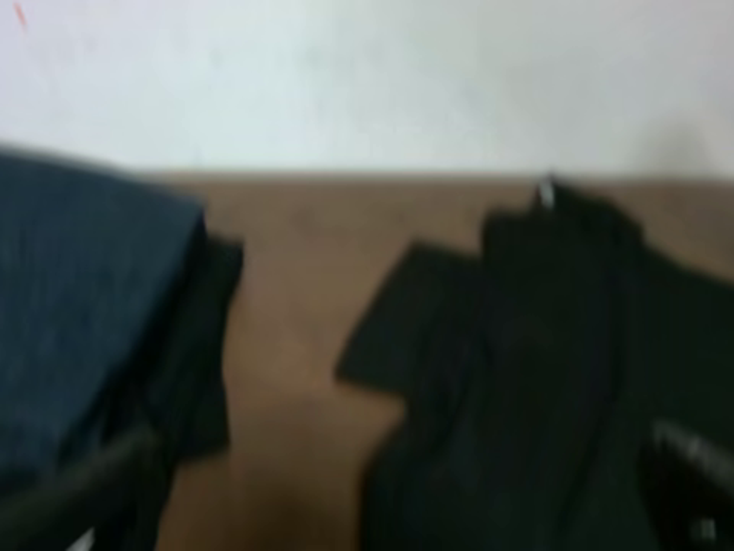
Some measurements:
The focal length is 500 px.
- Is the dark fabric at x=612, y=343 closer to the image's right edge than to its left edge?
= yes
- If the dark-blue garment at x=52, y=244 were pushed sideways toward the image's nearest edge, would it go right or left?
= left
